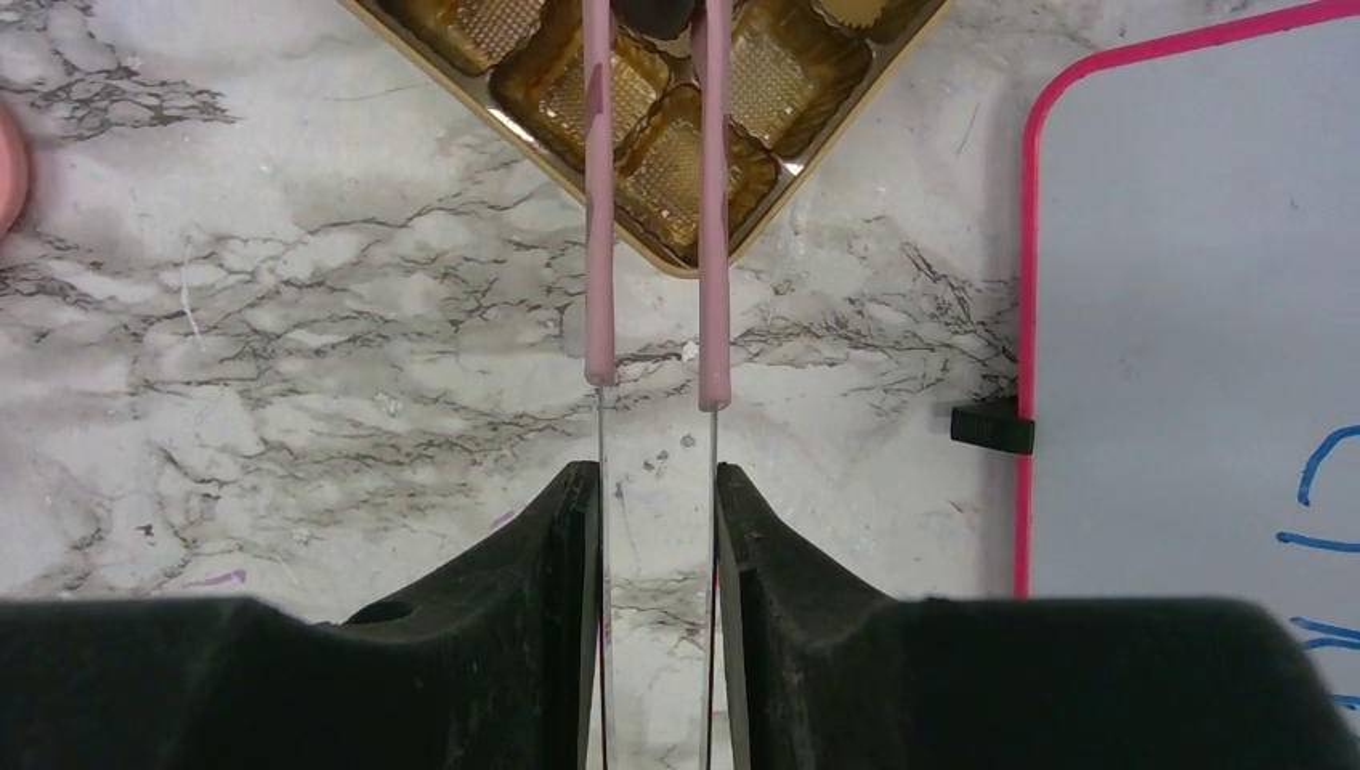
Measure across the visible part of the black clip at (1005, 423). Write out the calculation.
Real size: about 3.0 cm
Opposite edges: (952, 417), (1035, 427)
Size in pixels = sqrt((1035 - 952)^2 + (427 - 417)^2) = 84 px
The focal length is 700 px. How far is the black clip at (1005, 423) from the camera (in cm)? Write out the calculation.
Depth = focal length * real size / size in pixels = 700 * 3.0 / 84 = 25.0 cm
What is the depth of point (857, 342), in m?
0.282
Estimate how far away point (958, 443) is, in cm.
29.4
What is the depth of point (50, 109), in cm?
24.8
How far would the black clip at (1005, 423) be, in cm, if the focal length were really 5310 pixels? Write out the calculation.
Depth = focal length * real size / size in pixels = 5310 * 3.0 / 84 = 189.6 cm
